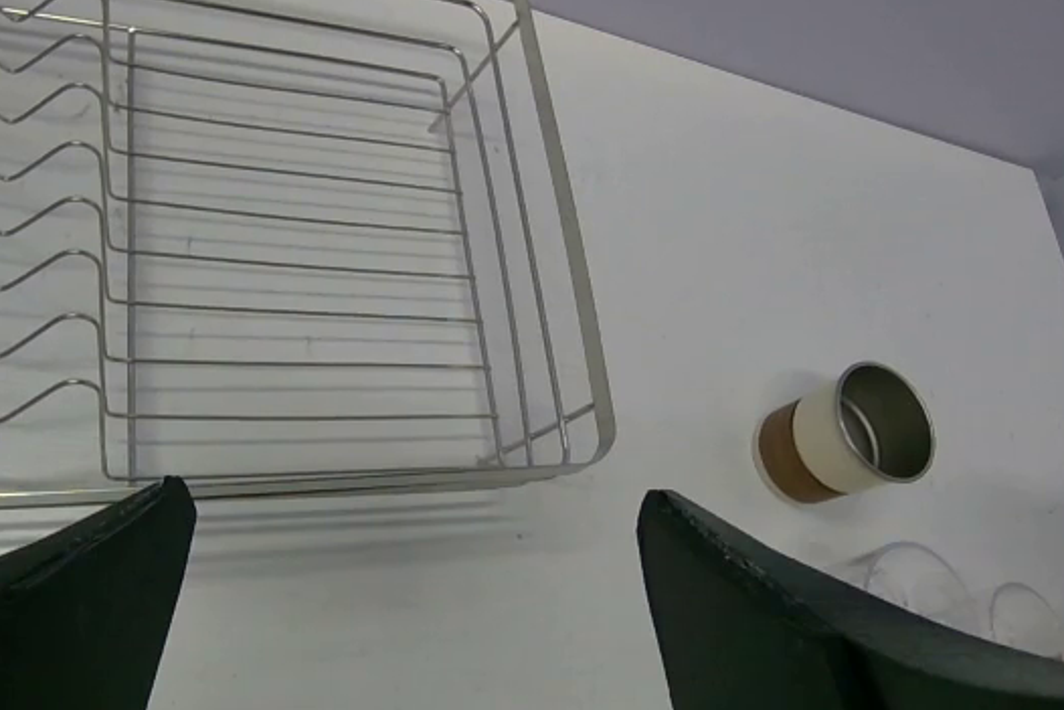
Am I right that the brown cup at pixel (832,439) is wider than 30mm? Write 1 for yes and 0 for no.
1

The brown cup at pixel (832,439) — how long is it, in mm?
105mm.

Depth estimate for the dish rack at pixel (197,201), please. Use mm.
458mm.

